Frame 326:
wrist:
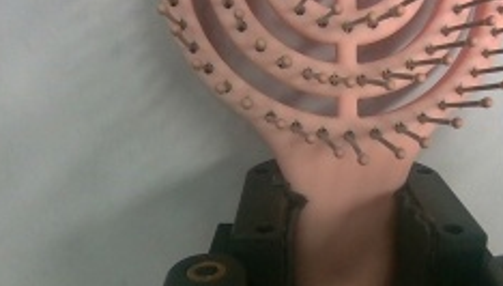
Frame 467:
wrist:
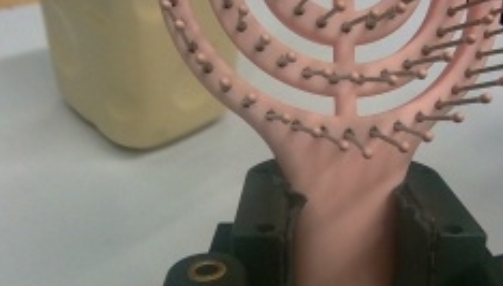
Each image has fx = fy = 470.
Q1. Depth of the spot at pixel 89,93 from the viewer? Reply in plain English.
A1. About 25.4 centimetres from the camera.

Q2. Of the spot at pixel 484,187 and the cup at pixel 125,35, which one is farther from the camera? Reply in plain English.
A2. The spot at pixel 484,187 is more distant.

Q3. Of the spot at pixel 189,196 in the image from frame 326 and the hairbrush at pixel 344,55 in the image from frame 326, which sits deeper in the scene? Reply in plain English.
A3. I'd go with the spot at pixel 189,196 in the image from frame 326.

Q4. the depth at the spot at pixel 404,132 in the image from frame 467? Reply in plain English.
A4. Depth: 8.2 centimetres.

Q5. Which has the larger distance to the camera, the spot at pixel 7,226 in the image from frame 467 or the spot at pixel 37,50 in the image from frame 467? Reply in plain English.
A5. The more distant is the spot at pixel 37,50 in the image from frame 467.

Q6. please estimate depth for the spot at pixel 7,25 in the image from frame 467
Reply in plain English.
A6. Somewhere near 35.4 centimetres.

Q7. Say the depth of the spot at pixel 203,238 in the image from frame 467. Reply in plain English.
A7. Around 22.5 centimetres.

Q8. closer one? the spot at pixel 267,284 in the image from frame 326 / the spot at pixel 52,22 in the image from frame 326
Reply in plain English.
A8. Pretty sure it's the spot at pixel 267,284 in the image from frame 326.

